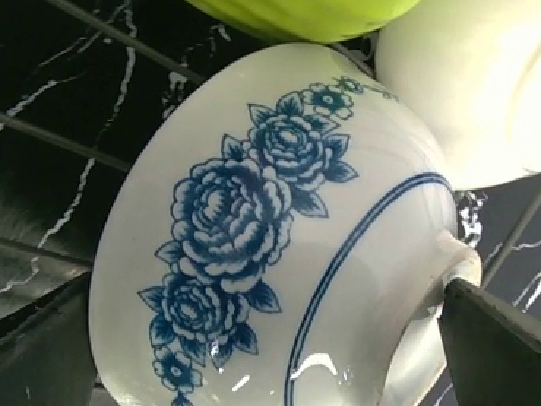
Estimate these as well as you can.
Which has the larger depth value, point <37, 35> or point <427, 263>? point <37, 35>
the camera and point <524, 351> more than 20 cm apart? no
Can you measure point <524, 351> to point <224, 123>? 7.4 cm
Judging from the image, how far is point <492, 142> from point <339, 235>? 9.2 cm
